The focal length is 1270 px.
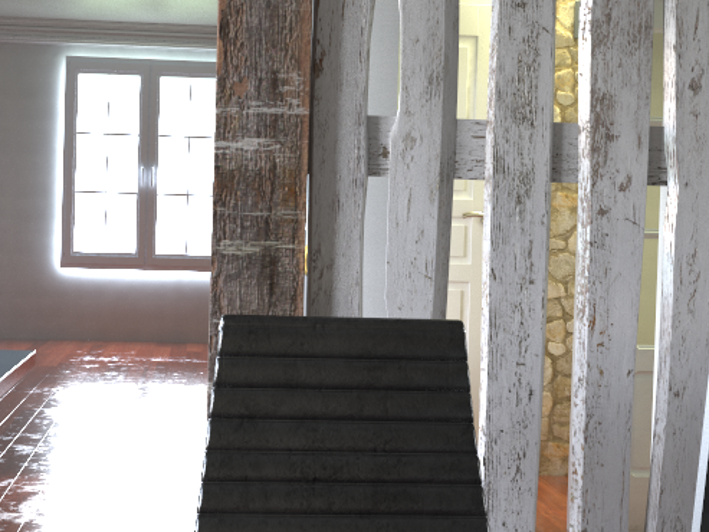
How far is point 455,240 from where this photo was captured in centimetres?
605

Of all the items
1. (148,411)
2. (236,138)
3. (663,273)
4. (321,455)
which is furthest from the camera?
(148,411)

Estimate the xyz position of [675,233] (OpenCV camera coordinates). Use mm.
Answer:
(637, -65, 2558)

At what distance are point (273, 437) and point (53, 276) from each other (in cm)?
1022

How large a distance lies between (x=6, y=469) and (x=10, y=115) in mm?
6651

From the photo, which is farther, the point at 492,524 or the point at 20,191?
the point at 20,191

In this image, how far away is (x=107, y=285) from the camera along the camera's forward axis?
1202cm

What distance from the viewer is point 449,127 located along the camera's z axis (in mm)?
2501

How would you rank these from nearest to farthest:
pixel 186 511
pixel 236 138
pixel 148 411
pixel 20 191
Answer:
pixel 236 138
pixel 186 511
pixel 148 411
pixel 20 191

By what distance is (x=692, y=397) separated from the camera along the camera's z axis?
8.45 ft

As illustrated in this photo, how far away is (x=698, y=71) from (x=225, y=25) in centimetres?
94

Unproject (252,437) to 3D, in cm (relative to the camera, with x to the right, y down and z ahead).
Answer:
(-17, 28, 210)

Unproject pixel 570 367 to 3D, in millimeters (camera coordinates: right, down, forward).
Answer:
(1036, 487, 6172)

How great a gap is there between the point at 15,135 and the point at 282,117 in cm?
998

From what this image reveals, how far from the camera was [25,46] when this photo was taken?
38.9 ft

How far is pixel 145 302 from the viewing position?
39.6 feet

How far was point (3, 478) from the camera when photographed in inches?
222

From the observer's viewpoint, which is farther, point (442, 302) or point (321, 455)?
point (442, 302)

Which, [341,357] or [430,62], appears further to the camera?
[430,62]

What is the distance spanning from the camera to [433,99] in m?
2.49

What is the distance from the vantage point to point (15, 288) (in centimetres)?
1191

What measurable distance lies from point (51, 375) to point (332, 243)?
7194 mm

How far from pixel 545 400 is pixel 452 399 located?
409 cm
